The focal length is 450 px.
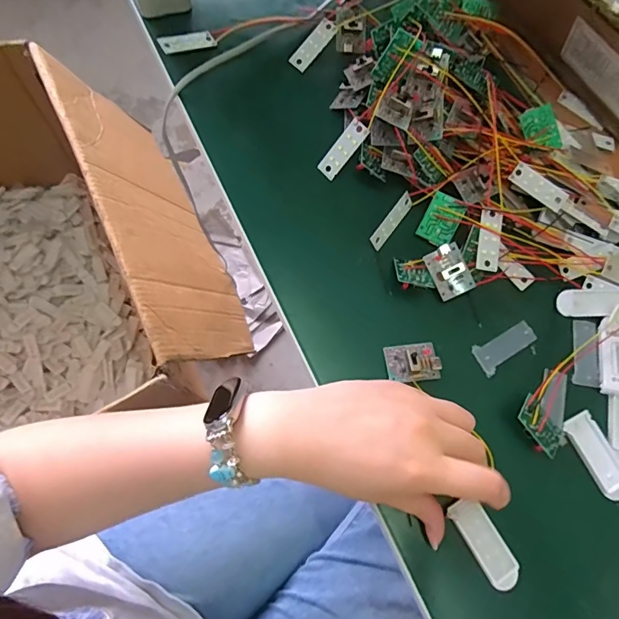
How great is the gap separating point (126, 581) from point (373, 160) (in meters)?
0.40

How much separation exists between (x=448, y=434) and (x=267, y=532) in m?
0.25

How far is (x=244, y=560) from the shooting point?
1.362 feet

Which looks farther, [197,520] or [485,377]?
[197,520]

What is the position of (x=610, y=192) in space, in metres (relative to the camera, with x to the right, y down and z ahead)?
(0.238, -0.093, 0.356)

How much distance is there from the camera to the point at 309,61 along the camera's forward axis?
37.7 centimetres

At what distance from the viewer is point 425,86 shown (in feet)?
1.10

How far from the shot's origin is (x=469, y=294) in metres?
0.33

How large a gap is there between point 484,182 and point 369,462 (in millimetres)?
219

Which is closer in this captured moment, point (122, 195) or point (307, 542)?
point (307, 542)

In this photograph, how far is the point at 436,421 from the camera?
25.8cm

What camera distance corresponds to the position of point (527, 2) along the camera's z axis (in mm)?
388

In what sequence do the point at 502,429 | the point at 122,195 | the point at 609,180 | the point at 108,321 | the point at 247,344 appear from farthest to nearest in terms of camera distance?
the point at 108,321 → the point at 247,344 → the point at 122,195 → the point at 609,180 → the point at 502,429

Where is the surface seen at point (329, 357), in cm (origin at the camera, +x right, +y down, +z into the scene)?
(1.4, 3.3, 30.9)

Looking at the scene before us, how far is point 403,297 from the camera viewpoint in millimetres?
326

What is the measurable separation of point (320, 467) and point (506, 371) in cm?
15.5

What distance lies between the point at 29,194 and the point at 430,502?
0.95m

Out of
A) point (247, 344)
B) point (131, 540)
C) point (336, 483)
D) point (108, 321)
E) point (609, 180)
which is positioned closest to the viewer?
point (336, 483)

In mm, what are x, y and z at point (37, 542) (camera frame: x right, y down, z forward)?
(-173, 149, 286)

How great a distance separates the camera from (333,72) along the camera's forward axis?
1.250 ft

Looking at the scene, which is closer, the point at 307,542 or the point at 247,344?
the point at 307,542

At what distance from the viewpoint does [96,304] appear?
0.90 m

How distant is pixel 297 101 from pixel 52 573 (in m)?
0.42
